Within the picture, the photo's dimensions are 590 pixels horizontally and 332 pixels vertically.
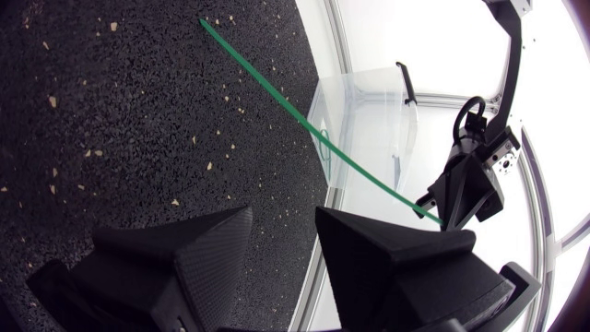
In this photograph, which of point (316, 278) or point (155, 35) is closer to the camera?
point (155, 35)

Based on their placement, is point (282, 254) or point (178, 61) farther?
point (282, 254)

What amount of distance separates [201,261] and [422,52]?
86.8 centimetres

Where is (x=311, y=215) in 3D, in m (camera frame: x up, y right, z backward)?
(-0.117, 0.049, -0.397)

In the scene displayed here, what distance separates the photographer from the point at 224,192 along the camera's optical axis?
17.3 centimetres

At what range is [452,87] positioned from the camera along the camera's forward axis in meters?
0.638

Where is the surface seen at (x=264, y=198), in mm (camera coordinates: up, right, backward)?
(-49, -25, -233)

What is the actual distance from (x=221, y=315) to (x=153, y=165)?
0.307 feet

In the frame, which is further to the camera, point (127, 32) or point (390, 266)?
point (127, 32)

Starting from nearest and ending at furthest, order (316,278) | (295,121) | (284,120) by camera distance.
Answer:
1. (284,120)
2. (295,121)
3. (316,278)

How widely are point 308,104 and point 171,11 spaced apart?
0.281 metres

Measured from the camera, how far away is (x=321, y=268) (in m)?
0.467

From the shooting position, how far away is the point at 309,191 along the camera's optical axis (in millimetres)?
381

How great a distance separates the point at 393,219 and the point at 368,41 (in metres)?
0.619

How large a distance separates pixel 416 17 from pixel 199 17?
0.734 metres

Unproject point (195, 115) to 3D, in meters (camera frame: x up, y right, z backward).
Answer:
(0.029, -0.065, -0.140)

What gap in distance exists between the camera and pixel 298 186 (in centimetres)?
32.8

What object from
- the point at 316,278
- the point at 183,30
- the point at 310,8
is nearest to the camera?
the point at 183,30

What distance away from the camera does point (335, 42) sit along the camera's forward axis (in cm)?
66.6

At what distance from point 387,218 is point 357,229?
1.805 ft

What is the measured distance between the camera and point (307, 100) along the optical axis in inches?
13.91

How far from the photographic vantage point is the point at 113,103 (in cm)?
8.2

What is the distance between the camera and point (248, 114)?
20.0 centimetres
